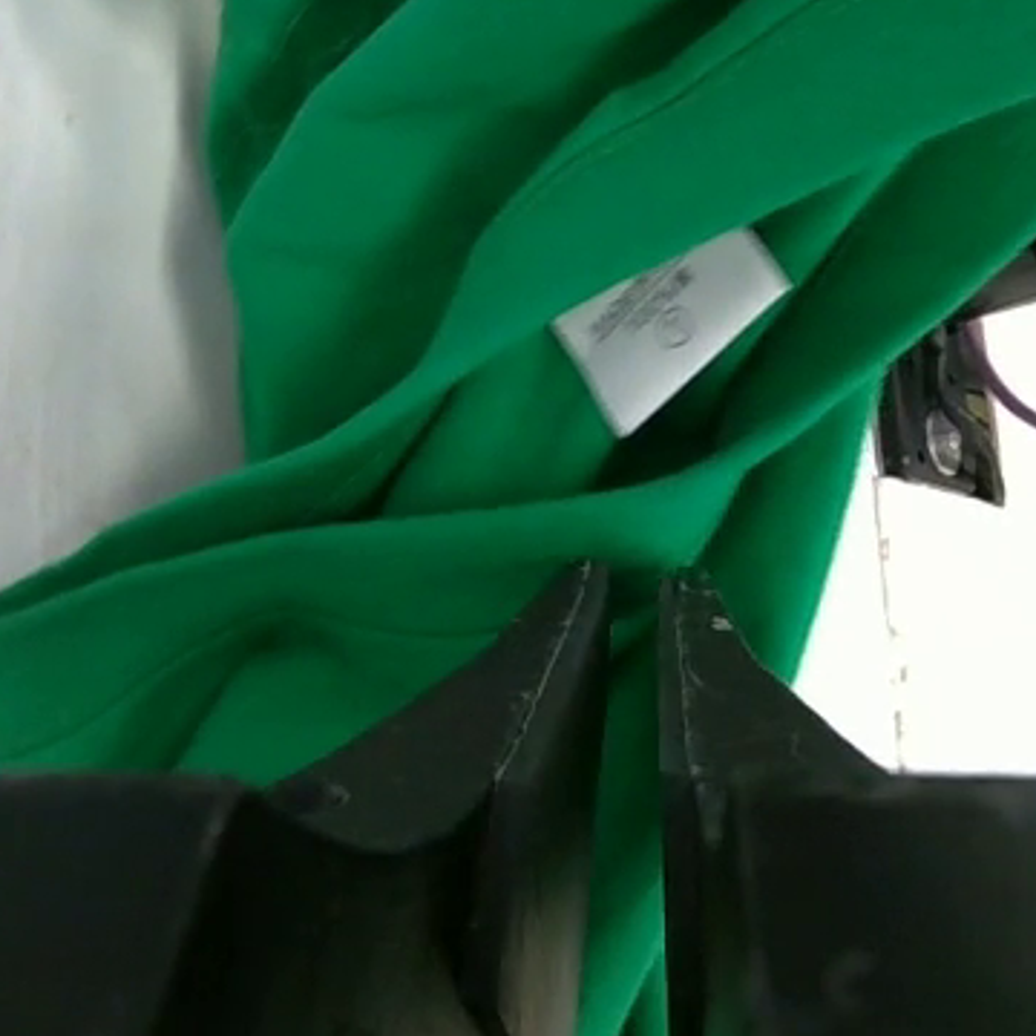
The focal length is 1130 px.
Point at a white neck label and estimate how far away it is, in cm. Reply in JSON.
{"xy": [674, 326], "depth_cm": 13.7}
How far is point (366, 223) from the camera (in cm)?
16.1
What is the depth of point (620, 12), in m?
0.137
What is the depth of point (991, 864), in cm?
3.2
